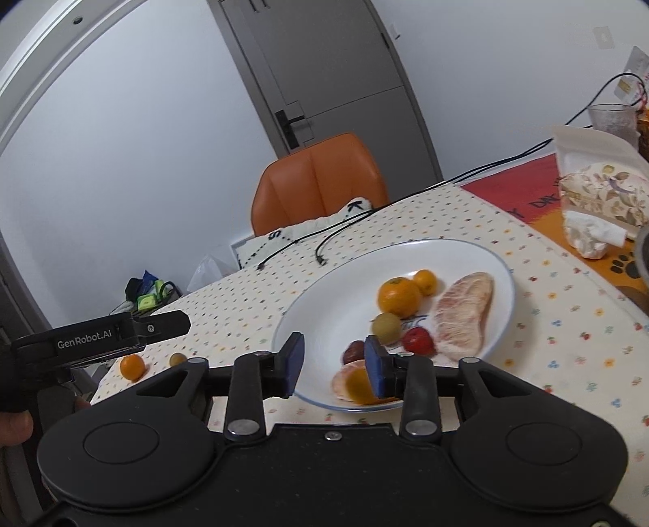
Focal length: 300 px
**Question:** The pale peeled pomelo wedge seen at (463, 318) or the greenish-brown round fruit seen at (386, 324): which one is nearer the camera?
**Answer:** The pale peeled pomelo wedge

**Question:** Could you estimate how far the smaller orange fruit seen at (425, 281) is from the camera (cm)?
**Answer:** 27.0 centimeters

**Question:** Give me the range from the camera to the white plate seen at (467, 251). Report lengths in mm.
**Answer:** 263 millimeters

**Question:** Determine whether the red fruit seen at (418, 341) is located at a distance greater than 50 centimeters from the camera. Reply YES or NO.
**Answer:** NO

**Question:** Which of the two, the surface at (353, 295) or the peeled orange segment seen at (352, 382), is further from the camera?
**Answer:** The surface at (353, 295)

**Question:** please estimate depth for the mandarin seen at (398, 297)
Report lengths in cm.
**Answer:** 25.3 centimeters

